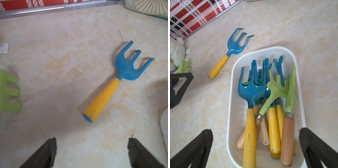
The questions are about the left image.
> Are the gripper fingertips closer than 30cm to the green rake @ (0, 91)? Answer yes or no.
yes
